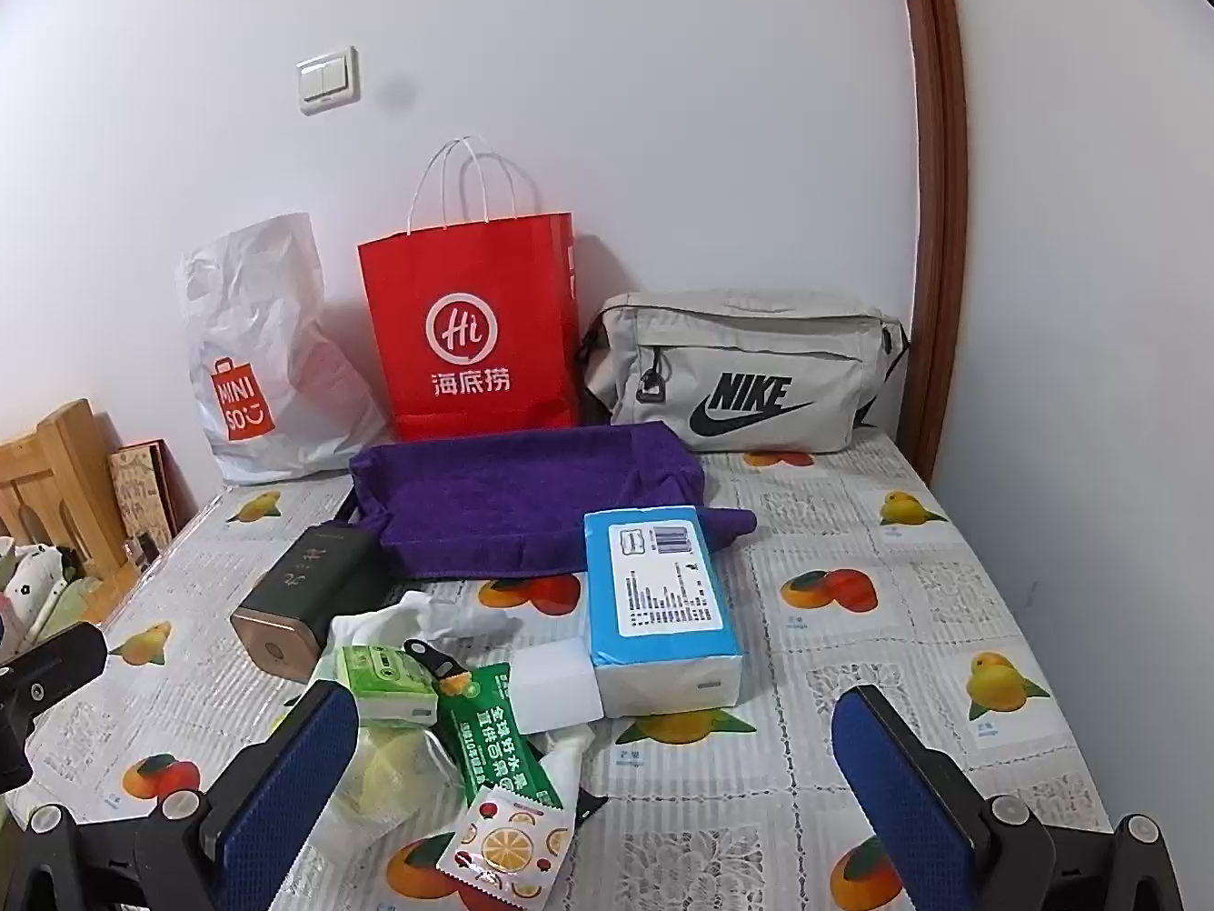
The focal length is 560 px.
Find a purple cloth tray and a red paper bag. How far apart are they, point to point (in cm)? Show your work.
Purple cloth tray: pixel (501, 504), depth ≈ 56.2 cm
Red paper bag: pixel (475, 315), depth ≈ 58.1 cm
Difference in the image plane ≈ 21.4 cm
Depth difference = 58.1 − 56.2 = 1.9 cm
Straight-line distance = √(difference in the image plane² + depth difference²) = √(21.4² + 1.9²) = 21.5 cm
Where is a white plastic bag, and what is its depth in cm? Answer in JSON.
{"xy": [283, 405], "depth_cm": 56.2}
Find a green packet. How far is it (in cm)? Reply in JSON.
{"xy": [390, 688], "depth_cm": 29.5}
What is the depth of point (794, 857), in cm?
25.3
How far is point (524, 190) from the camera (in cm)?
61.1
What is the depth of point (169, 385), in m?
0.743
